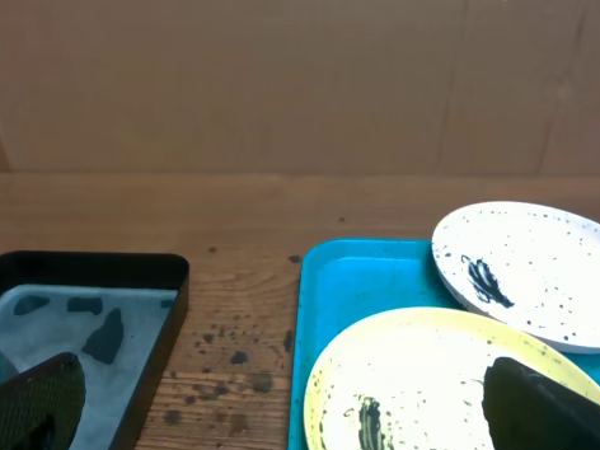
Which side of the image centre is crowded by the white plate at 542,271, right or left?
right

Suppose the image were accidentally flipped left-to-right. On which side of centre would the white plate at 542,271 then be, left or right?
left

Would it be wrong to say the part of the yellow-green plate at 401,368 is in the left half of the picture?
yes

